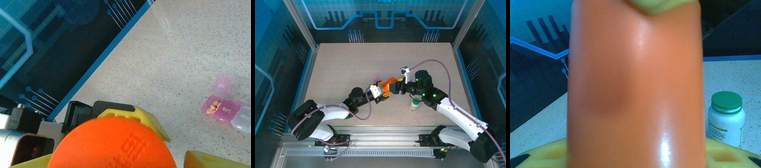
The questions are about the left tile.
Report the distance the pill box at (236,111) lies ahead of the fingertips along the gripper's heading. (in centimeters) 17.9
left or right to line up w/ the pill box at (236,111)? right
